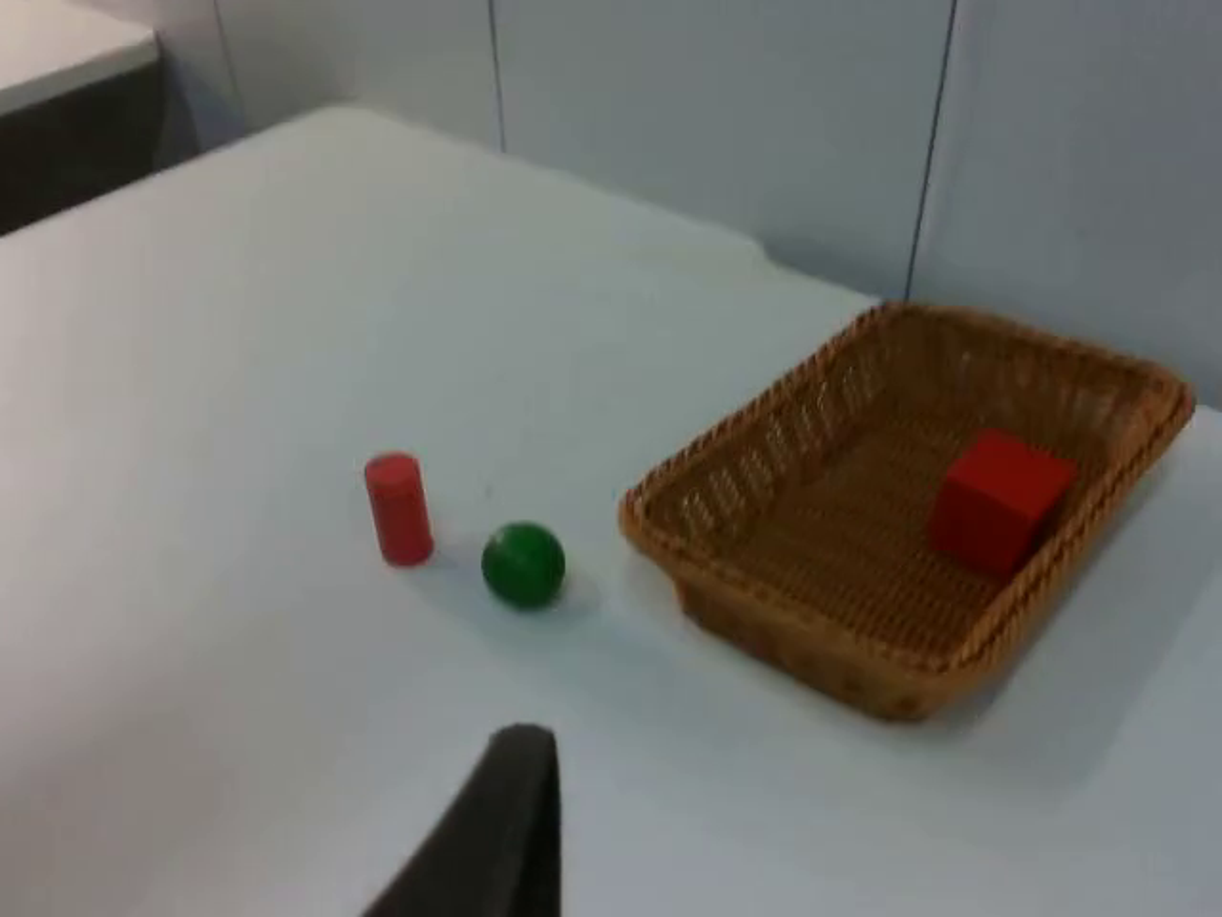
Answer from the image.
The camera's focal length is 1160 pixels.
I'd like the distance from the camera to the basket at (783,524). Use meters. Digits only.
0.634
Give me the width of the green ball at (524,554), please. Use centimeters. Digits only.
4.2
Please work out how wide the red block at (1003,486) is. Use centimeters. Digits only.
4.8
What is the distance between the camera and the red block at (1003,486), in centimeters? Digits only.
57.1
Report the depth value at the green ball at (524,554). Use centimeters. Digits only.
58.3
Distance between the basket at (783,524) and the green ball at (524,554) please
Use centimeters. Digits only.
14.8
